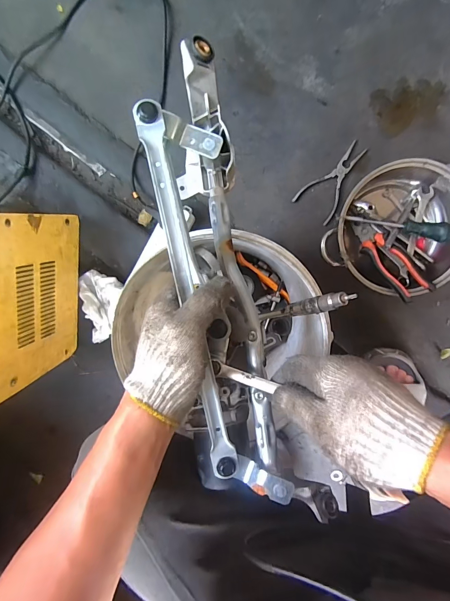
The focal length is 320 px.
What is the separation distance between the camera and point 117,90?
589mm

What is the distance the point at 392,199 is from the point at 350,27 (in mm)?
297

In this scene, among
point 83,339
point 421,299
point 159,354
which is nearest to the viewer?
point 159,354

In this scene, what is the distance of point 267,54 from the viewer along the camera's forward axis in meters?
0.567

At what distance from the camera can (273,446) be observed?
1.077 ft

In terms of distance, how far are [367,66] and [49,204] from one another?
2.089 ft

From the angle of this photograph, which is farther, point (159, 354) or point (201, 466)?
point (201, 466)

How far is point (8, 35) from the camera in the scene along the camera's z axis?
1.929 ft

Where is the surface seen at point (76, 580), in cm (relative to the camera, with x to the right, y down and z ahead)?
(-11.1, 21.0, 24.2)

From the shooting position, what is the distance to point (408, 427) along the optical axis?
0.216 meters

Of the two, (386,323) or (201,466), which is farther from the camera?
(386,323)

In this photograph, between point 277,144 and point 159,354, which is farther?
point 277,144

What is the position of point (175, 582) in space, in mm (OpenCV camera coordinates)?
(-49, 280, 321)

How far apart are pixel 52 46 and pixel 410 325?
85.4 cm

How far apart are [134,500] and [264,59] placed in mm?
680

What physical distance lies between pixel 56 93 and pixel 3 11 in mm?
162

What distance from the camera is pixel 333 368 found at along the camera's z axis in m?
0.256

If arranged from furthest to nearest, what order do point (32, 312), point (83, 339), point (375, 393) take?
point (83, 339) > point (32, 312) > point (375, 393)

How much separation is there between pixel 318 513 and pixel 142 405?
214 mm

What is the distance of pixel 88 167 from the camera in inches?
24.44

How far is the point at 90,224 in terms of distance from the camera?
0.637m

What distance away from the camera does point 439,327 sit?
630mm

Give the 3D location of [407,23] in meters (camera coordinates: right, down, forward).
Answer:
(0.307, -0.464, 0.540)
